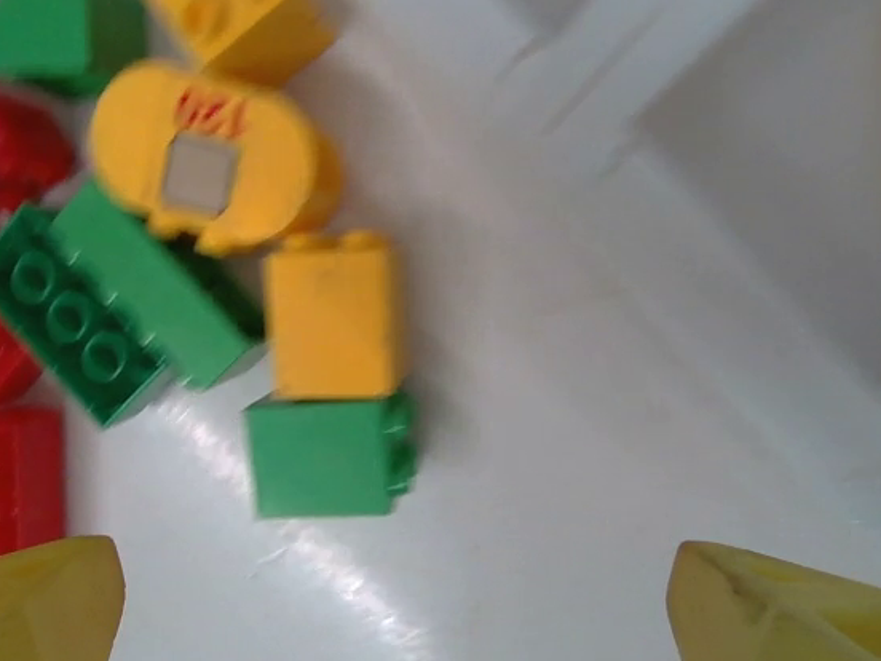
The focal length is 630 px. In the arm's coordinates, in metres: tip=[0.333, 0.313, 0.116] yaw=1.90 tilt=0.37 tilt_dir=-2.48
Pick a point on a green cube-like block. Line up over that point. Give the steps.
Green cube-like block: at (327, 455)
Going straight down, the gripper lands at: (437, 417)
Error right in the picture ≈ -0.027 m
Error up in the picture ≈ -0.005 m
Picture right, in the arm's axes = (cos(yaw), sin(yaw)) = (cos(1.90), sin(1.90)) = (-0.323, 0.946)
Picture up, in the arm's axes = (-sin(yaw), cos(yaw)) = (-0.946, -0.323)
Move = error right × picture right + error up × picture up = -0.027 × (-0.323, 0.946) + (-0.005) × (-0.946, -0.323) = (0.013, -0.024) m
Goal = tip + move = (0.333, 0.313) + (0.013, -0.024) = (0.346, 0.289) m
Distance to move = √(0.013² + (-0.024)²) = 0.027 m
Already lined up (within 0.02 m)? 0.027 ≥ 0.02, so no
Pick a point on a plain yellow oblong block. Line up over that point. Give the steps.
Plain yellow oblong block: at (332, 315)
Going straight down, the gripper lands at: (437, 417)
Error right in the picture ≈ -0.026 m
Error up in the picture ≈ 0.033 m
Picture right, in the arm's axes = (cos(yaw), sin(yaw)) = (cos(1.90), sin(1.90)) = (-0.323, 0.946)
Picture up, in the arm's axes = (-sin(yaw), cos(yaw)) = (-0.946, -0.323)
Move = error right × picture right + error up × picture up = -0.026 × (-0.323, 0.946) + 0.033 × (-0.946, -0.323) = (-0.023, -0.035) m
Goal = tip + move = (0.333, 0.313) + (-0.023, -0.035) = (0.310, 0.278) m
Distance to move = √((-0.023)² + (-0.035)²) = 0.042 m
Already lined up (within 0.02 m)? 0.042 ≥ 0.02, so no
